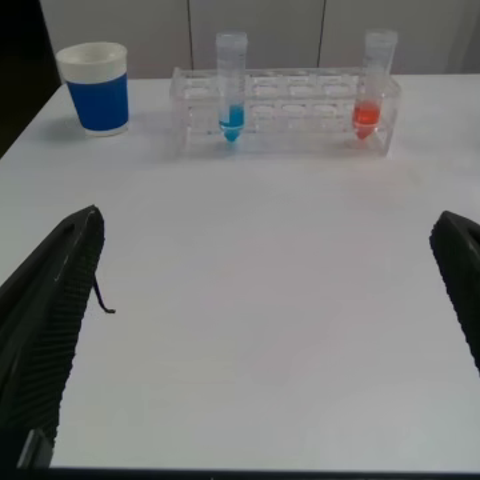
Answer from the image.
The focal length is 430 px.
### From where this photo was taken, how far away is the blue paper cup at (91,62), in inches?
19.9 inches

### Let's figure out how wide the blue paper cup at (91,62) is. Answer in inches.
2.5 inches

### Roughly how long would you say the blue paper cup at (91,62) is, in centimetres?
10.7 centimetres

